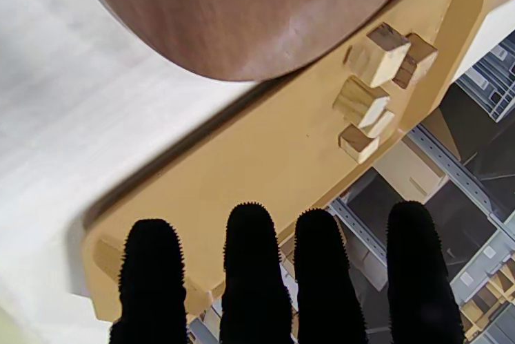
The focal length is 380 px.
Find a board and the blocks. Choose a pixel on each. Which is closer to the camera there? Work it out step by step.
Board: pixel (253, 16), depth ≈ 15.2 cm
Blocks: pixel (376, 58), depth ≈ 23.2 cm
Comparison: 15.2 < 23.2
Answer: board
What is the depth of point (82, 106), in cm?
14.2
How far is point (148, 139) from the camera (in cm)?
17.8
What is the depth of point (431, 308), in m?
0.095
